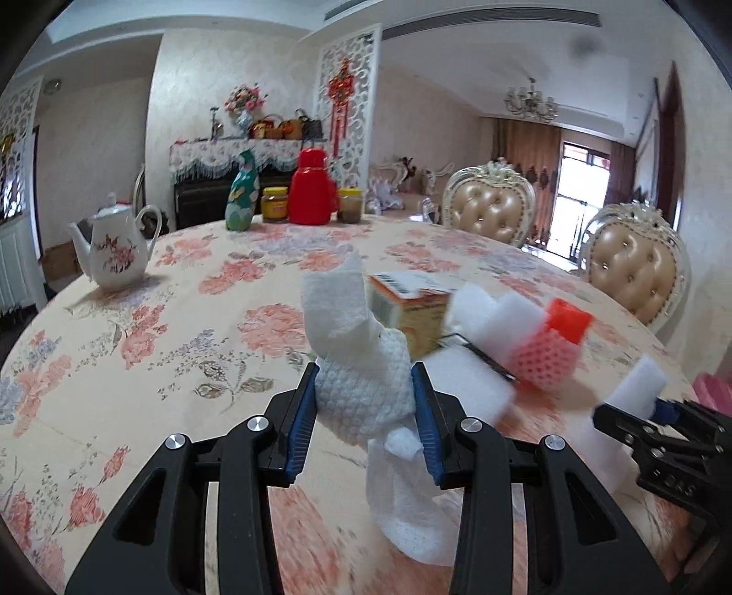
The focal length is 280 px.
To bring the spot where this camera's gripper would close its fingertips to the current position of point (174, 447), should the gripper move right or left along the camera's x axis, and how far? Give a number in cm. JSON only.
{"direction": "left", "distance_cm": 5.4}

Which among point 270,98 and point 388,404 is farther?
point 270,98

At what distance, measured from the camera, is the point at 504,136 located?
4570mm

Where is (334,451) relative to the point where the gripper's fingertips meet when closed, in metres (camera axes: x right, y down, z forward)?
(-0.025, 0.074, 0.055)

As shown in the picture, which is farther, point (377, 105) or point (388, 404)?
point (377, 105)

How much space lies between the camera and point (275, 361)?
271 millimetres

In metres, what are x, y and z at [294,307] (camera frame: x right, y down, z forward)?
(-0.101, 0.007, 0.377)

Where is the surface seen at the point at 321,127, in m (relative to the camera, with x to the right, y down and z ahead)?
(-0.498, -1.821, 2.515)

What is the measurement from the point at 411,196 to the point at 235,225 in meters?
3.274

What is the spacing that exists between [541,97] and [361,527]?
4.330m

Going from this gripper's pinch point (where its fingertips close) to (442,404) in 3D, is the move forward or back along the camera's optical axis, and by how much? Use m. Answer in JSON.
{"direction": "back", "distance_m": 0.043}

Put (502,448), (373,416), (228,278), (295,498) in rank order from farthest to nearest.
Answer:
(228,278) > (295,498) > (373,416) > (502,448)

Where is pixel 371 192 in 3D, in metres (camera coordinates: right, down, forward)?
(0.032, -1.313, 3.201)

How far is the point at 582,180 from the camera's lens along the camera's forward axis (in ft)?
12.265

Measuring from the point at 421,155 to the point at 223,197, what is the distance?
3178 millimetres

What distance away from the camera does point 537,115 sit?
2.712 meters

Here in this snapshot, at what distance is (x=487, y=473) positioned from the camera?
0.178 ft

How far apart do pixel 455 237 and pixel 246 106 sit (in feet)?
7.862

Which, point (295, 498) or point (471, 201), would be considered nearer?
point (295, 498)

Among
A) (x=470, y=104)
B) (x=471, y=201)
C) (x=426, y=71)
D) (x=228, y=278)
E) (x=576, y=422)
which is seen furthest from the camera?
(x=470, y=104)

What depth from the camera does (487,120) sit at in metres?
4.670

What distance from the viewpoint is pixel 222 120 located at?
1991 mm

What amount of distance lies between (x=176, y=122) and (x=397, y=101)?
2.947m

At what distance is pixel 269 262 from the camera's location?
20.64 inches

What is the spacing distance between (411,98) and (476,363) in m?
4.503

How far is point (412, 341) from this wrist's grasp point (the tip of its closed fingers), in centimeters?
9.9

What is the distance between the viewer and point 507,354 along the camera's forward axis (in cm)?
24.5
